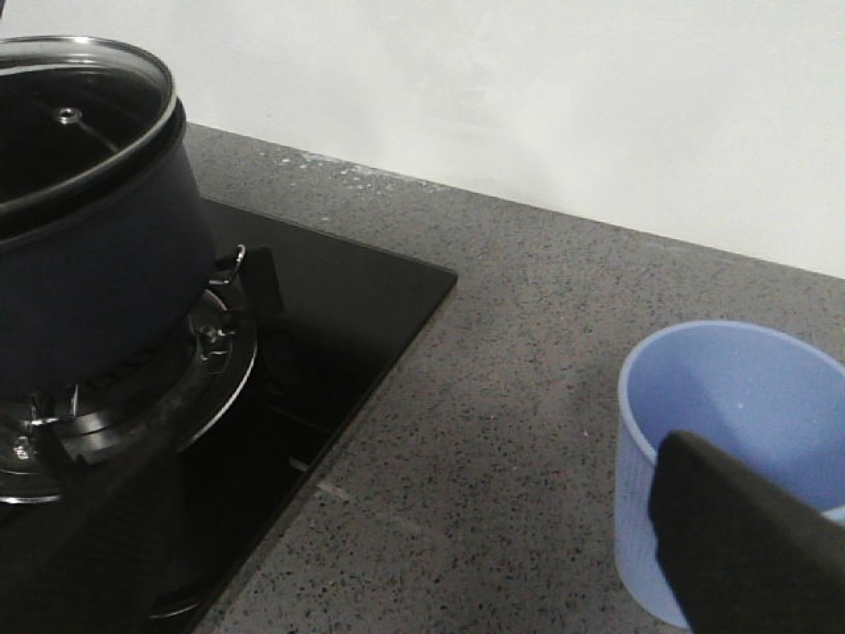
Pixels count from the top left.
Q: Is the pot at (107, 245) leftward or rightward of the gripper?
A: left
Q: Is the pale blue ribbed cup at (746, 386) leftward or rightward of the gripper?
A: right
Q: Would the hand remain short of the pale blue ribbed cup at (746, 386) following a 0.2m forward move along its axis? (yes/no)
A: no
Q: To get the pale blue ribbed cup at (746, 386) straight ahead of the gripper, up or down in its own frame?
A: down
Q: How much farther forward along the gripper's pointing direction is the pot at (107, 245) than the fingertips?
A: 5.9in
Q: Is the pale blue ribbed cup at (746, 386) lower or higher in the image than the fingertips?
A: higher
